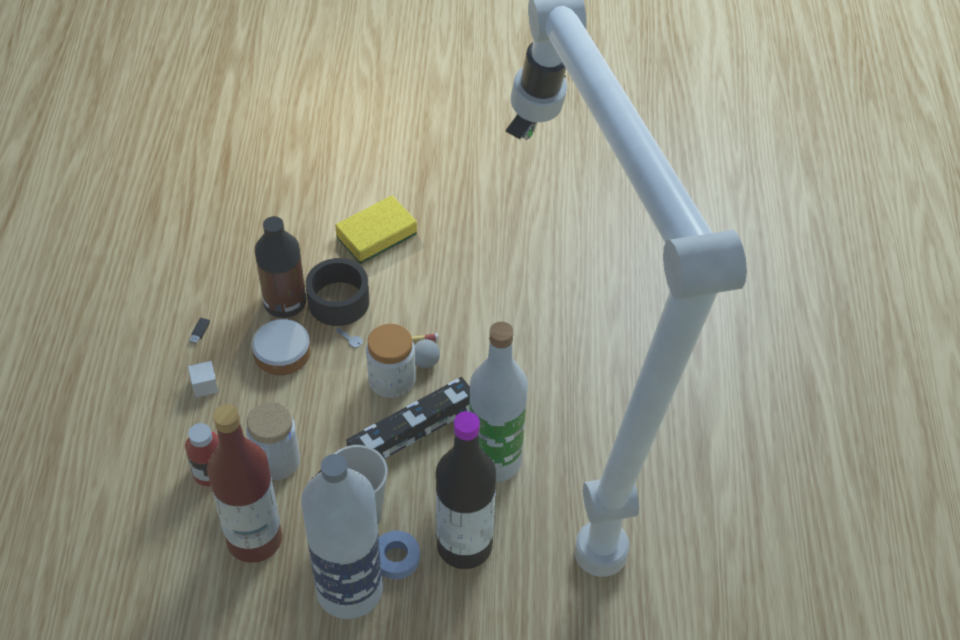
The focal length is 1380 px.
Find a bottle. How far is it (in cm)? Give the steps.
Location: (280, 270)
Edges: (258, 270), (301, 263)
Apparent span = √((301 − 258)² + (270 − 263)²) = 44 px
Physical span ≈ 6.3 cm
Depth = focal length × physical span / apparent span = 1380 × 6.3 / 44 = 197.6 cm
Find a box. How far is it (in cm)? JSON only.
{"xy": [415, 419], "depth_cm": 194.8}
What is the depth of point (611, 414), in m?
2.011
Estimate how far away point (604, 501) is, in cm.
171.7
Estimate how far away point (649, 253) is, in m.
2.201
